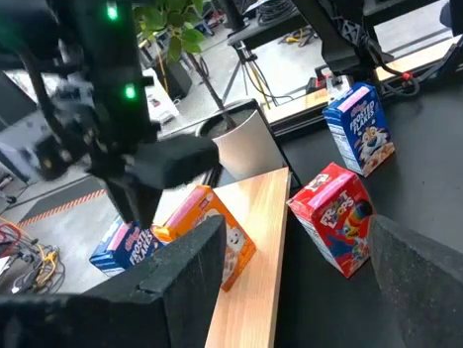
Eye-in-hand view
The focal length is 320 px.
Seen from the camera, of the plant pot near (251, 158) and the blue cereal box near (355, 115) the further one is the plant pot.
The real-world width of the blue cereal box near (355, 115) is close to 8 cm.
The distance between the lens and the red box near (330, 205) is 34 cm.
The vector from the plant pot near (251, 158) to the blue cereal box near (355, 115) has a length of 19 cm.
